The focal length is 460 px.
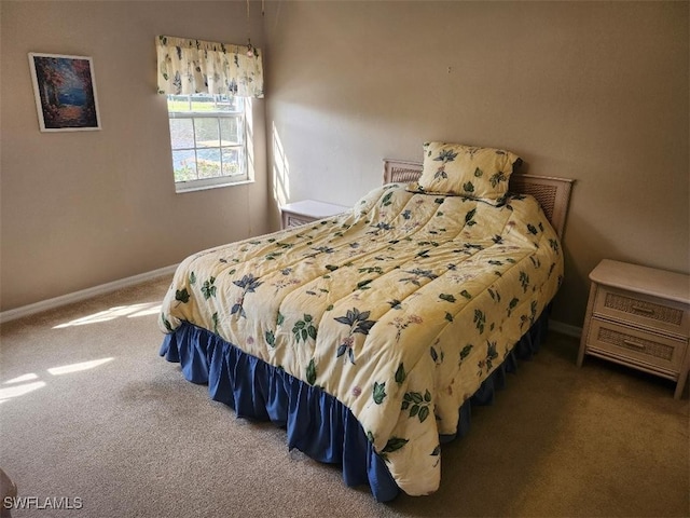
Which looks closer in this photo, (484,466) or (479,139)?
(484,466)

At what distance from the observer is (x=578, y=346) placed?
9.39 ft

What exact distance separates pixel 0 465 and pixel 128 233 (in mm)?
1979

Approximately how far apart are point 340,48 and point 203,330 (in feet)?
8.28

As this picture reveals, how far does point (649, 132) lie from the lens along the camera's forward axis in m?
2.53

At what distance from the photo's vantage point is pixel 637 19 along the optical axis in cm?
245

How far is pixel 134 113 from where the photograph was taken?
333cm

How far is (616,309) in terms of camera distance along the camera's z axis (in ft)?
7.98

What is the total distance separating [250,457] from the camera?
192cm

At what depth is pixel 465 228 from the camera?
2.83 m

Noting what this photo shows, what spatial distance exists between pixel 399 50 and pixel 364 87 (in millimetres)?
389

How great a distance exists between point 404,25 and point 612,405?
2.74 metres

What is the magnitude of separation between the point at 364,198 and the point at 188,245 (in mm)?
1672

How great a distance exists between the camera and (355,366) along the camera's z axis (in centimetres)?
167

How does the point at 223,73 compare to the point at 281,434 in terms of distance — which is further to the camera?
the point at 223,73

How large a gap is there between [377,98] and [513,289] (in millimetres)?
1972

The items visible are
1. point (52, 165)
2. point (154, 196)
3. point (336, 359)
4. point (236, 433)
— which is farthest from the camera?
point (154, 196)

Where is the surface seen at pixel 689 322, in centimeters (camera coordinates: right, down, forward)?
(168, 31, 223)

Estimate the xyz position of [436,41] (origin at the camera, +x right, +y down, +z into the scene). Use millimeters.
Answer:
(627, -1496, 3143)

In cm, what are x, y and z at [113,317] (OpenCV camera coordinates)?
(-155, 39, 305)

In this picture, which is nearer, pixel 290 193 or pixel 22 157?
pixel 22 157

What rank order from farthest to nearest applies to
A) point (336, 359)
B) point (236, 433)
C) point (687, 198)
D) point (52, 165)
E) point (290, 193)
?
point (290, 193) → point (52, 165) → point (687, 198) → point (236, 433) → point (336, 359)

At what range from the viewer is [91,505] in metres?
1.67
